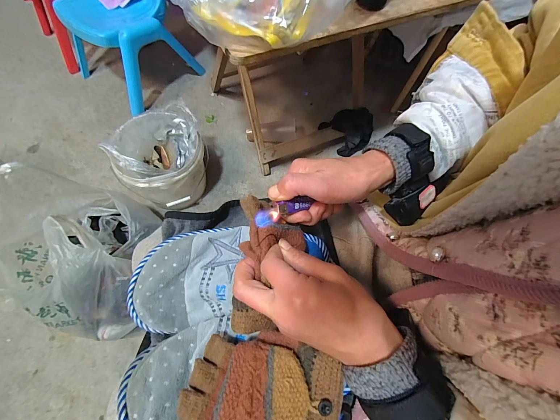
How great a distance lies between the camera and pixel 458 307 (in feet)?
0.632

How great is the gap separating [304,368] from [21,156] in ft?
4.067

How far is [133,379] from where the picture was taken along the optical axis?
22.7 centimetres

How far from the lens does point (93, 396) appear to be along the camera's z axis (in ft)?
2.153

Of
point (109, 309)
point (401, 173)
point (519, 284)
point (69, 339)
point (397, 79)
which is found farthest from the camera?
point (397, 79)

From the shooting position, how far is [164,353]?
0.805 feet

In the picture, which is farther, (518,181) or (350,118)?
(350,118)

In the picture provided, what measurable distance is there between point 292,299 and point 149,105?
115.2 cm

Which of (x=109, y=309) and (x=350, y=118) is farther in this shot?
(x=350, y=118)

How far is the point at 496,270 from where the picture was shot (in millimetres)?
162

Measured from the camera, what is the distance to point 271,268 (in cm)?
20.9

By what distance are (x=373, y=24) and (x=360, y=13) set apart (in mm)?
34

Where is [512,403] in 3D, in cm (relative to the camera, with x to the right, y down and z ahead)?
(12.7, 10.6, 14.5)

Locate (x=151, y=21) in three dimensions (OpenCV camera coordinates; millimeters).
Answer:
(-439, -643, 907)

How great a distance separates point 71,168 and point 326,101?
101.1 cm

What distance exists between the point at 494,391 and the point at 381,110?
1170mm

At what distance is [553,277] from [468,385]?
0.302 feet

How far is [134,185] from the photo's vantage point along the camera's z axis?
69.3 centimetres

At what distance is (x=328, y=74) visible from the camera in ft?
3.666

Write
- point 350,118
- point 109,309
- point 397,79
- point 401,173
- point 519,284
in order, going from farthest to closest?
point 397,79 → point 350,118 → point 109,309 → point 401,173 → point 519,284

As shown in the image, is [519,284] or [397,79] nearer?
[519,284]

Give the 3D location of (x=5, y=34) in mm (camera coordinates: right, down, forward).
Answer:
(-1250, -800, 1207)

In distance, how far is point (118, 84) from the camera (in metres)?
1.134
